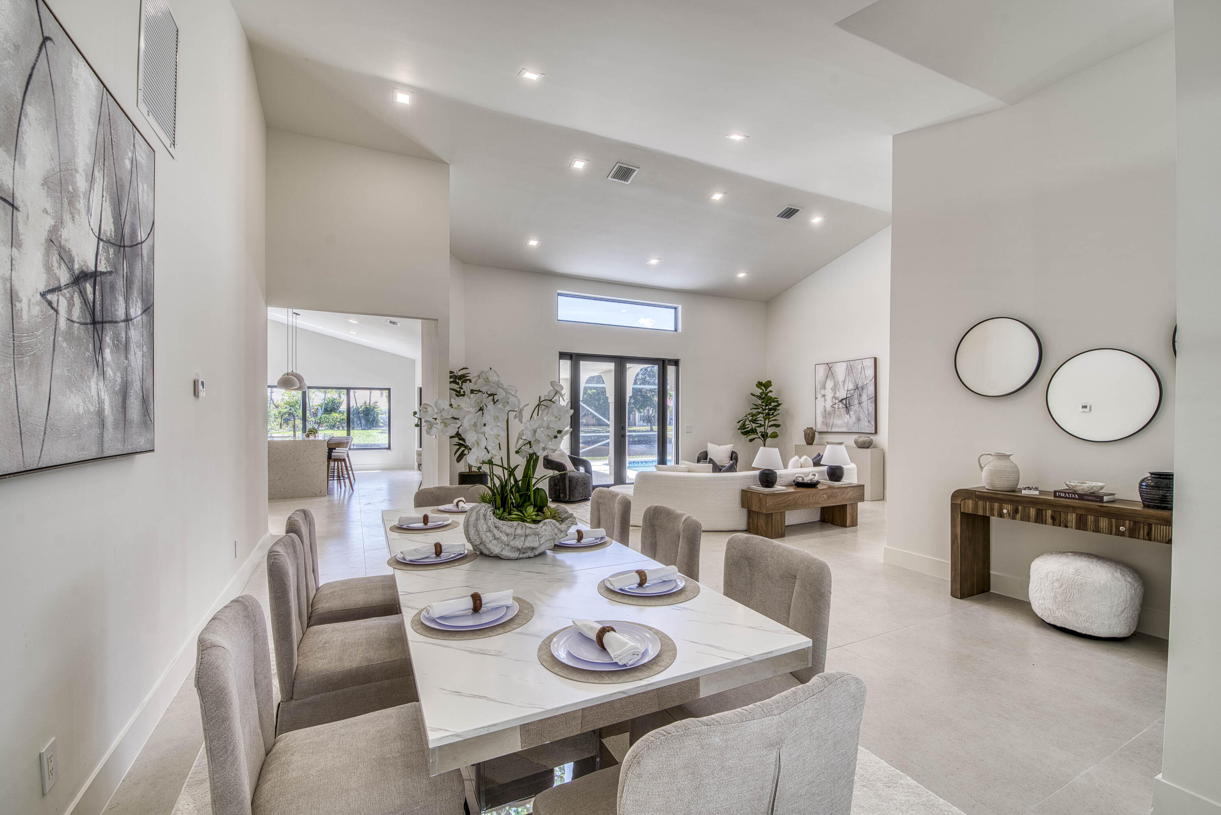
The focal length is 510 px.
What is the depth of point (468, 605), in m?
1.559
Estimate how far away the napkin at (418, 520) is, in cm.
282.8
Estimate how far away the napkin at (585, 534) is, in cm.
247.7
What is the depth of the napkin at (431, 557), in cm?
218.4
